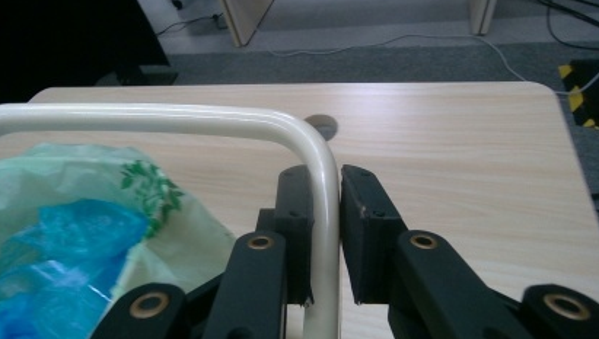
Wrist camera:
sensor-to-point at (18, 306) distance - 0.178m
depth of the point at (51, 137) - 0.472m
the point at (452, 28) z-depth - 1.508m
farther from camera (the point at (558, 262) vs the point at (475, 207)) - the point at (475, 207)
